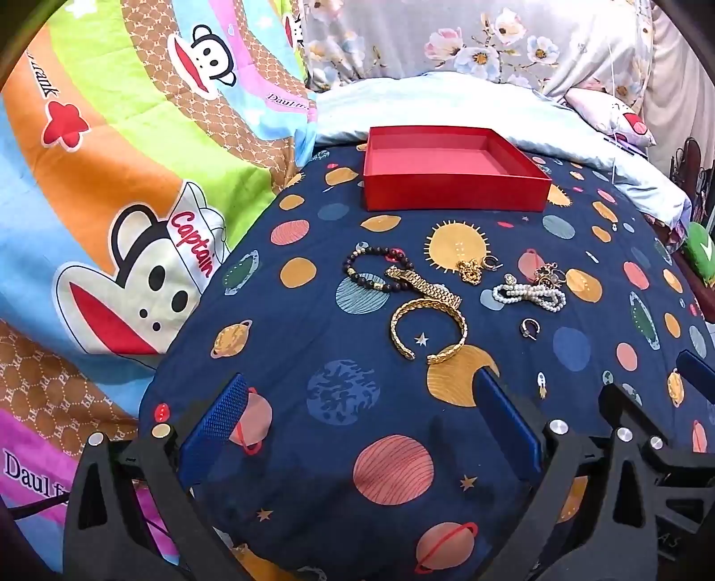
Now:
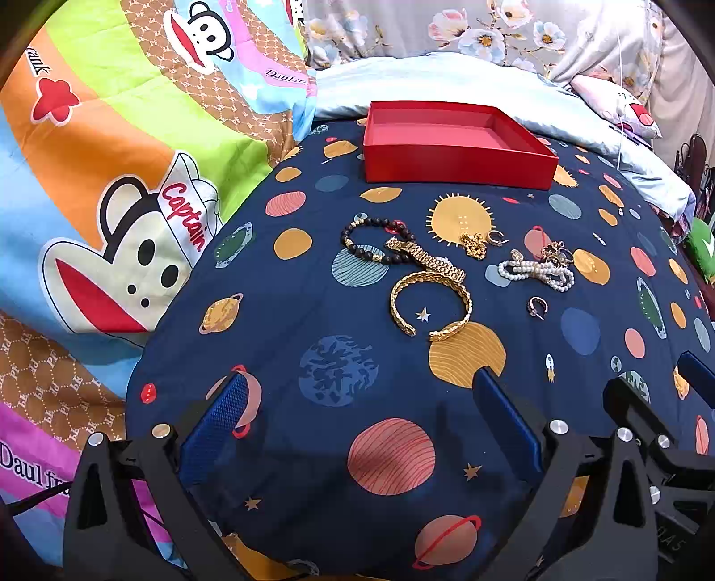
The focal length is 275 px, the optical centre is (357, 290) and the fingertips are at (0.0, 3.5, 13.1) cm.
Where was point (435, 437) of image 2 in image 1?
[433, 451]
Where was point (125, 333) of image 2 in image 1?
[137, 355]
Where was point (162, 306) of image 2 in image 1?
[173, 330]
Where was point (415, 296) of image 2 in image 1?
[414, 322]
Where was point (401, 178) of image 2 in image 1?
[400, 207]
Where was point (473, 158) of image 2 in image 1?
[468, 184]
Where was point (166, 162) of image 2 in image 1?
[174, 190]
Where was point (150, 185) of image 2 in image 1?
[159, 213]
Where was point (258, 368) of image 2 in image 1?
[268, 391]
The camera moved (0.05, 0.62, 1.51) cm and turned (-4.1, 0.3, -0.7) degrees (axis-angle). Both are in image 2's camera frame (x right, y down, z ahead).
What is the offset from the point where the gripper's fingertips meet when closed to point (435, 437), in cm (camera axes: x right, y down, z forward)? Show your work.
Match in image 1: (433, 451)
Lens distortion: too large to triangulate
Estimated depth: about 13.7 cm
Right of the camera: about 4.4 cm
Down from the camera: about 8.4 cm
From the fingertips = (right, down, depth) - fingertips = (4.4, 8.4, 13.7) - (0.0, 3.5, 13.1) = (4.4, 4.9, 0.6) cm
Between the fingers? no
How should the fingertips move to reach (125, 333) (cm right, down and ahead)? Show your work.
Match in image 1: (137, 355)
Lens distortion: too large to triangulate
Estimated depth: about 18.9 cm
Right of the camera: about -22.1 cm
Down from the camera: about 4.1 cm
From the fingertips = (right, down, depth) - fingertips = (-22.1, 4.1, 18.9) - (0.0, 3.5, 13.1) = (-22.1, 0.6, 5.8) cm
Between the fingers? no
